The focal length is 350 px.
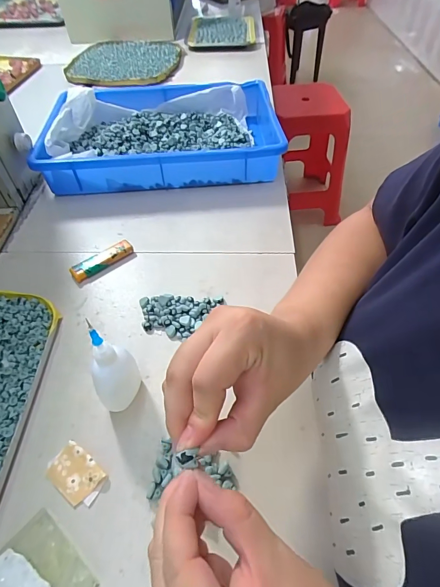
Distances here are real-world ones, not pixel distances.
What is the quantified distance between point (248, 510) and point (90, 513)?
0.16 metres

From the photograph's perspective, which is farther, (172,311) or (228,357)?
(172,311)

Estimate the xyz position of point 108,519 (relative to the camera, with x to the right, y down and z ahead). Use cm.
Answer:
(-8.5, 17.2, 26.8)

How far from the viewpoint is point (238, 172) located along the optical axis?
52.1cm

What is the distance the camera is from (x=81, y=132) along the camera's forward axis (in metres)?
0.60

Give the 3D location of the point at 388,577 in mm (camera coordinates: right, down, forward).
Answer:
(85, 143, 178)

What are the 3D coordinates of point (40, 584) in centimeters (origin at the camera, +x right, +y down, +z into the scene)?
(-12.2, 19.8, 23.9)

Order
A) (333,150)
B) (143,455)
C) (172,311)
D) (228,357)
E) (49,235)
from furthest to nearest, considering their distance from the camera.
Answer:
(333,150) → (49,235) → (172,311) → (143,455) → (228,357)

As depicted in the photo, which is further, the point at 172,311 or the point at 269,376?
the point at 172,311

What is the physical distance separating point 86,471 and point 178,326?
0.502 ft

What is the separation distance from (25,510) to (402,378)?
28.8 centimetres

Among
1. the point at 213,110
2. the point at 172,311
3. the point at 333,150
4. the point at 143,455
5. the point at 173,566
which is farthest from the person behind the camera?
the point at 333,150

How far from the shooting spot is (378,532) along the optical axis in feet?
0.62

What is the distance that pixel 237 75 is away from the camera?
39.18 inches

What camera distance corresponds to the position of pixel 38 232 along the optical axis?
48.7 cm

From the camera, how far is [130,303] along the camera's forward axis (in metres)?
0.40

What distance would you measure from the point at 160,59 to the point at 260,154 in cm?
58.2

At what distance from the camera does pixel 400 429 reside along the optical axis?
200 mm

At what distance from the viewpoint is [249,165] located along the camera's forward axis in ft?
1.67

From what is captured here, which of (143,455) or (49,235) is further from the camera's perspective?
(49,235)

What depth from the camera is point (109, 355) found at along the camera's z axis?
10.77 inches

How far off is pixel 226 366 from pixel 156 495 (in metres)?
0.15

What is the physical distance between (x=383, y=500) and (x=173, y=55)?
103.0 cm
